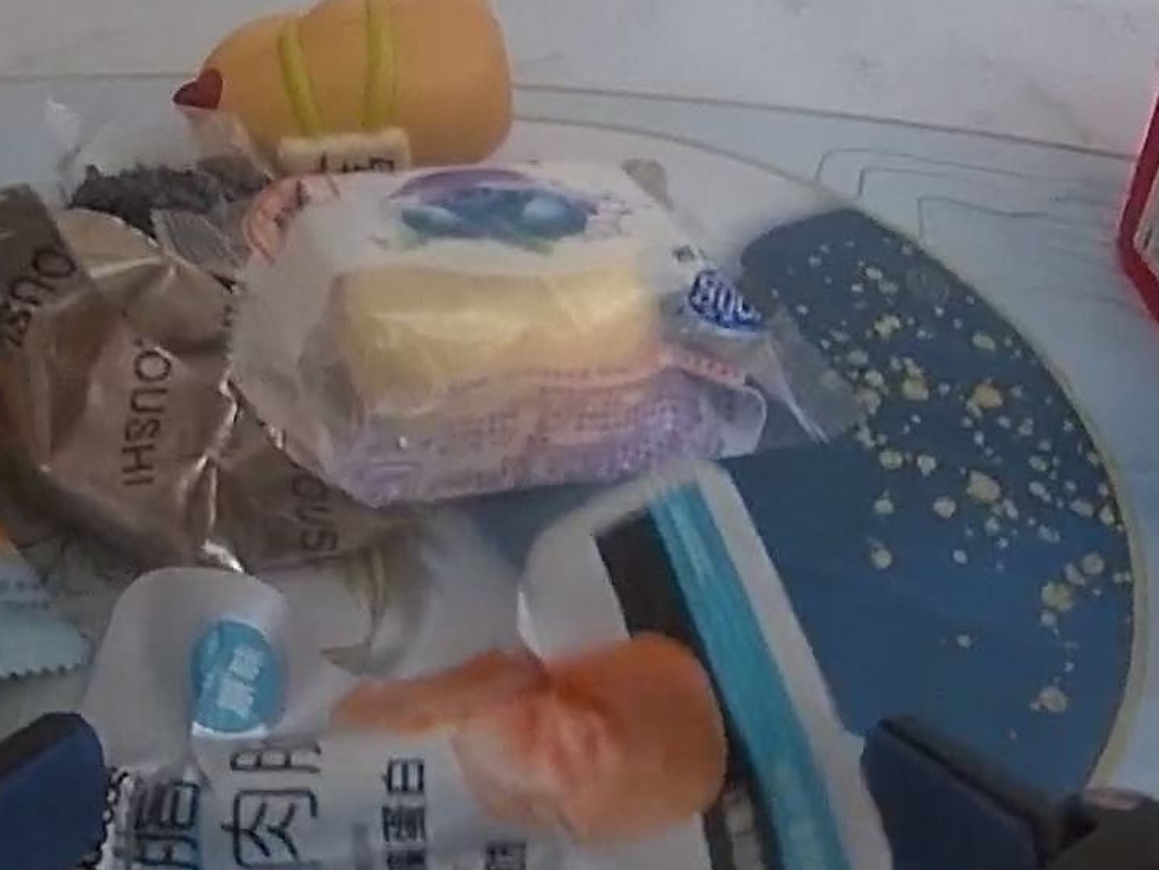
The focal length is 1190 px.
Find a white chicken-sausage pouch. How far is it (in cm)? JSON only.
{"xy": [388, 799], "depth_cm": 14.3}
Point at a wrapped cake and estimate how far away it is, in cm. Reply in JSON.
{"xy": [500, 337], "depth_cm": 18.3}
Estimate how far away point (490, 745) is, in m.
0.145
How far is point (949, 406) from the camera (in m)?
0.230
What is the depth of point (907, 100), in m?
0.334
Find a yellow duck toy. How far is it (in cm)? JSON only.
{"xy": [388, 67], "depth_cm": 24.8}
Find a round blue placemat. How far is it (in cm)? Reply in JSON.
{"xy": [961, 512], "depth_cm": 20.7}
